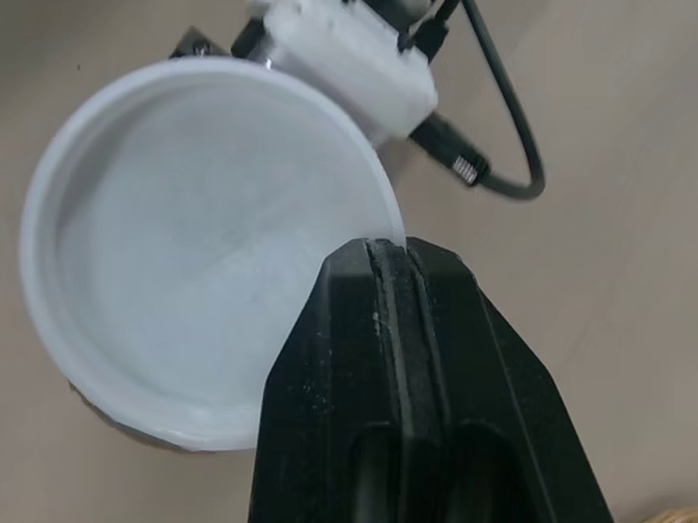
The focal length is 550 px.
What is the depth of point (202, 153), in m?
0.10
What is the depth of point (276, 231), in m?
0.11
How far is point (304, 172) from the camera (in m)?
0.11
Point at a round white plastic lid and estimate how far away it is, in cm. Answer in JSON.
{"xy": [193, 196], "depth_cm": 10.4}
